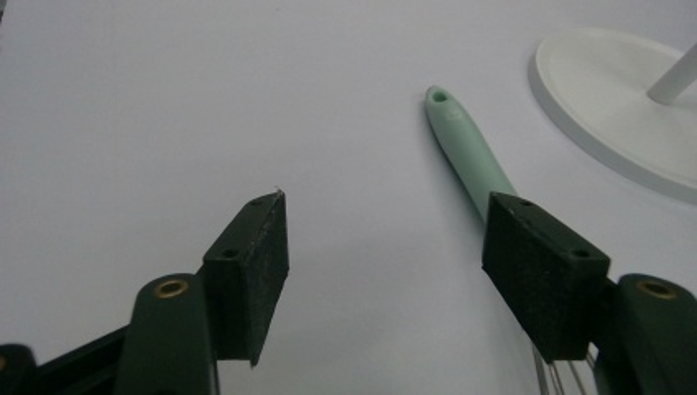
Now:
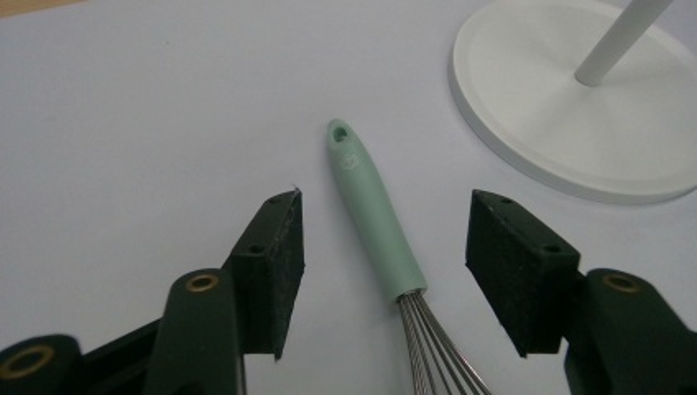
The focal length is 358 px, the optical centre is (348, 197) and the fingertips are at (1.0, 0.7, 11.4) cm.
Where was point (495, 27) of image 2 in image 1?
[572, 47]
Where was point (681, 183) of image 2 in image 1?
out of view
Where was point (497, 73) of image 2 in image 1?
[576, 80]
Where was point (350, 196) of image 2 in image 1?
[454, 144]
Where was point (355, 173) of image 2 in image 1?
[460, 124]
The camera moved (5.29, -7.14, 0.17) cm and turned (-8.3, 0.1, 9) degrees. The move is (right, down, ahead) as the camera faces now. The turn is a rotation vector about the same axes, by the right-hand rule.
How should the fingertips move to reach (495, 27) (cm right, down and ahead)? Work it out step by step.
Match in image 1: (572, 47)
Lens distortion: small
Corrected for the turn = (572, 47) rotated by (8.3, -0.1, -9) degrees = (557, -55)
Disparity in y = -55 - 27 = -82 px
Pixels from centre = -55 - 197 = -252 px
Depth = (focal length * move down - pixels from centre * move ahead) / disparity = (358 * (-7.14) - (-252) * 0.17) / (-82) = (-2556.12 - (-42.84)) / (-82) = -2513.28 / (-82) = 30.6 cm
Right of the camera: about 12.7 cm
Down from the camera: about -14.8 cm
Offset = (right, down, depth) - fingertips = (12.7, -14.8, 30.6) - (1.0, 0.7, 11.4) = (11.7, -15.5, 19.2) cm
Would closing now pinch that exact spot? no
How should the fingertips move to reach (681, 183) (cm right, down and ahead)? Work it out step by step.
Match in image 1: out of view, so can't triangulate
Depth by eye: about 23.3 cm
Right of the camera: about 21.9 cm
Down from the camera: about -0.9 cm
Offset = (right, down, depth) - fingertips = (21.9, -0.9, 23.3) - (1.0, 0.7, 11.4) = (20.9, -1.6, 11.9) cm
Would closing now pinch that exact spot? no
